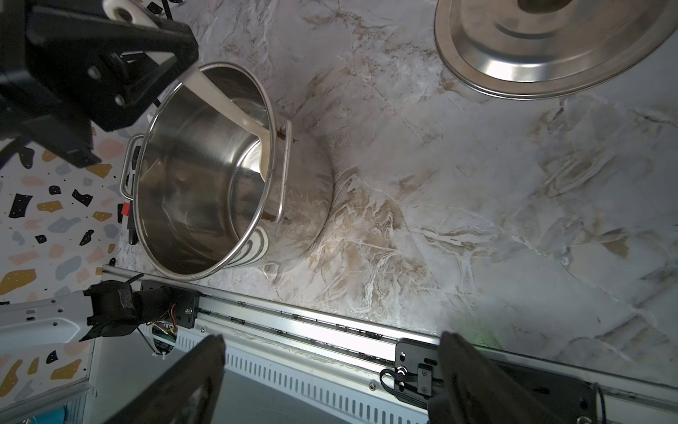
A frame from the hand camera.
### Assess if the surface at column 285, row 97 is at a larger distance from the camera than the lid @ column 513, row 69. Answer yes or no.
yes

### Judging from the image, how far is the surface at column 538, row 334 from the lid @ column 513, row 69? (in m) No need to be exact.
0.30 m

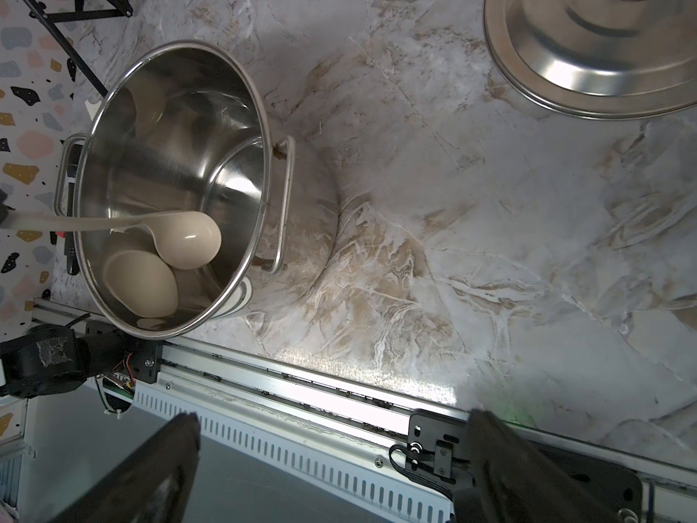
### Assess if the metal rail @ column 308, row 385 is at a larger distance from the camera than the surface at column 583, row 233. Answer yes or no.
yes

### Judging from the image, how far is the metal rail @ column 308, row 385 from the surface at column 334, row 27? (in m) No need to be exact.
0.45 m

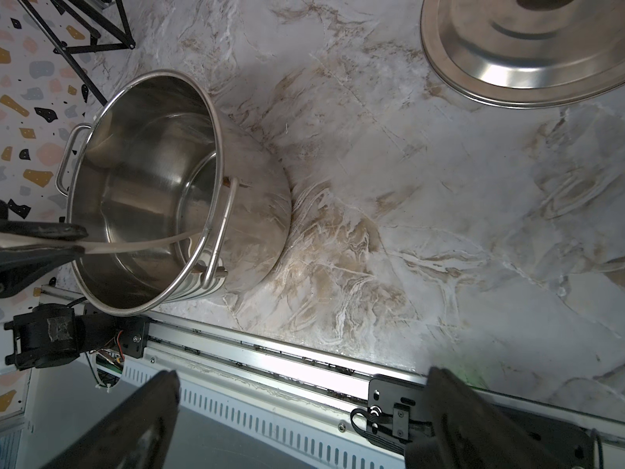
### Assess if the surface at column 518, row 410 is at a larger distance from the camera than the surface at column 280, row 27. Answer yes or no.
no

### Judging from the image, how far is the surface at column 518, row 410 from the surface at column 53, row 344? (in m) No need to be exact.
0.63 m

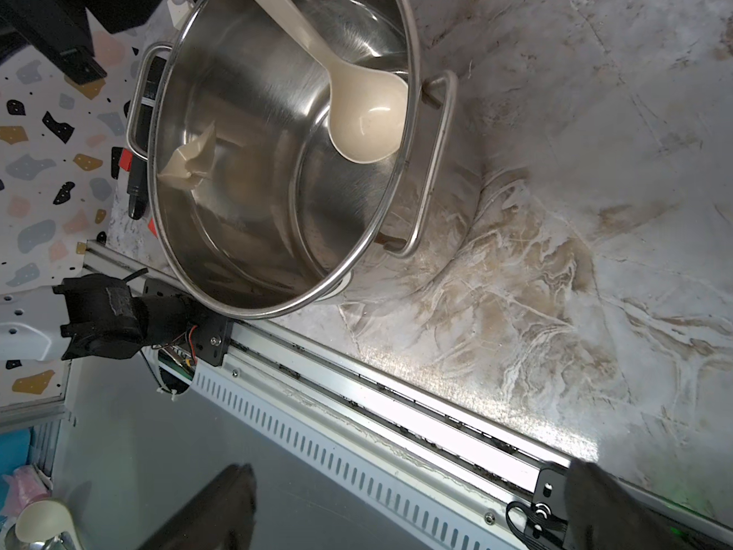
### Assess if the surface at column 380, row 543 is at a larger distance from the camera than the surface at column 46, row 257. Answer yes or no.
no

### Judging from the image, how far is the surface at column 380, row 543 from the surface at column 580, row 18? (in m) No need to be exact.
0.51 m

